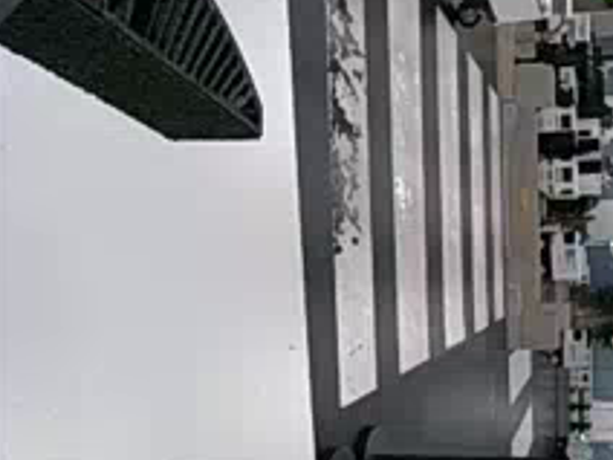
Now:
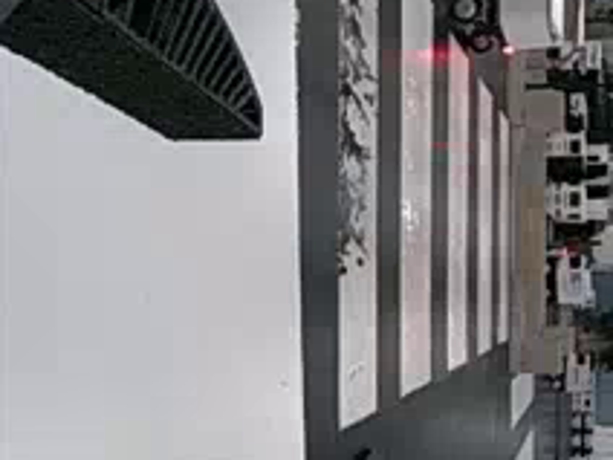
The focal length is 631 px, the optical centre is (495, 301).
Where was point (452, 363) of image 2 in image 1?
[450, 340]
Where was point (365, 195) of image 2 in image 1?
[358, 173]
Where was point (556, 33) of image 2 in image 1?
[544, 5]
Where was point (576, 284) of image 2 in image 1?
[571, 260]
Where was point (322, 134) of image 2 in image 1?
[312, 111]
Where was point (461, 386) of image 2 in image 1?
[460, 363]
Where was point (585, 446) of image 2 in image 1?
[584, 422]
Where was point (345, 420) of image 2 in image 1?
[346, 398]
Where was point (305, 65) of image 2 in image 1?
[291, 41]
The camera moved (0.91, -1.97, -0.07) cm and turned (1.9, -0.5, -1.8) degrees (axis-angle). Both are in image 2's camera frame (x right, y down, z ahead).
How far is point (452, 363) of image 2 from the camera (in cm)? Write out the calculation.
Same point in image 1: (450, 340)
Lens distortion: small
With the camera's turn undone = (450, 340) rotated by (-1.9, 0.5, 1.8) degrees = (454, 360)
Parallax in y = 360 - 363 = -3 px, too small to triangulate
Estimated depth ~ 426.4 cm
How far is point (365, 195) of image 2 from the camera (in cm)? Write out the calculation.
Same point in image 1: (358, 173)
Lens distortion: small
With the camera's turn undone = (358, 173) rotated by (-1.9, 0.5, 1.8) degrees = (368, 191)
Parallax in y = 191 - 195 = -4 px, too small to triangulate
Estimated depth ~ 274.3 cm
